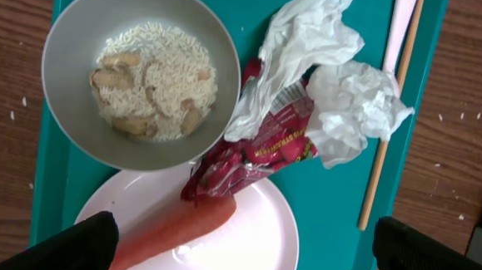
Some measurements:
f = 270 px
Where along the depth axis is the round pale pink plate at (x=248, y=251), counting from the camera, in centimeters? Around 24.7 centimeters
Where along the depth axis is the crinkled red plastic wrapper, counting from the camera, in centimeters? Around 18.3 centimeters
What's the left-right and up-down distance between where the gripper is pointing and the round pale pink plate, in centimeters? 0.3 centimeters right, 13.6 centimeters down
Which way, and how far, should the hand shift sideways to be centered on the crinkled red plastic wrapper, in centimeters? 0.5 centimeters left
